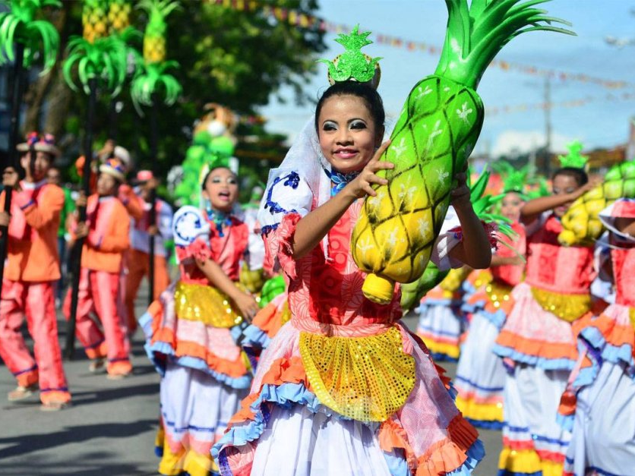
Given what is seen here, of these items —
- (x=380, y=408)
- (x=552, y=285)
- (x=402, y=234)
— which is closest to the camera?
(x=402, y=234)

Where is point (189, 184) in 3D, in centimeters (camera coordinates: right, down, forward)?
(-153, -64, 1182)

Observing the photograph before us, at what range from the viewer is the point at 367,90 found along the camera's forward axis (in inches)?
135

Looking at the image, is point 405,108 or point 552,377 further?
point 552,377

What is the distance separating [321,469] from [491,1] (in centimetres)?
162

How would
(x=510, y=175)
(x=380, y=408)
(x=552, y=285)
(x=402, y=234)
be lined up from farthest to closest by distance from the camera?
(x=510, y=175)
(x=552, y=285)
(x=380, y=408)
(x=402, y=234)

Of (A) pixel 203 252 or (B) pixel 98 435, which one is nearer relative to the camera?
(A) pixel 203 252

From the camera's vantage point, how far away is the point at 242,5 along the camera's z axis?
18904 mm

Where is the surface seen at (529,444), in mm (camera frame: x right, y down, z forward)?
(1391, 1359, 6490)

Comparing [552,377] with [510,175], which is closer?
[552,377]

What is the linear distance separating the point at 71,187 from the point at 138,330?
4215 millimetres

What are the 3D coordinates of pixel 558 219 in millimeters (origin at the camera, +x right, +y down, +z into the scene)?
(1730, -131, 7081)

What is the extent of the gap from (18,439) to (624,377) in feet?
13.4

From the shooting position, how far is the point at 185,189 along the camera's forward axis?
1209 centimetres

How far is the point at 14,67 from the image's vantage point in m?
8.00

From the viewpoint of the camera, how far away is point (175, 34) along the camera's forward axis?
68.8 ft

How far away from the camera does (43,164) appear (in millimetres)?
8067

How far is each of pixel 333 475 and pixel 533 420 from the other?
353cm

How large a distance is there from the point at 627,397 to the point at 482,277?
465cm

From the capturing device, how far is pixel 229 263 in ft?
20.0

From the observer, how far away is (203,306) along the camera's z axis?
241 inches

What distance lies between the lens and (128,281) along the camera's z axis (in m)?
11.4

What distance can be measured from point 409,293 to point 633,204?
4.85ft
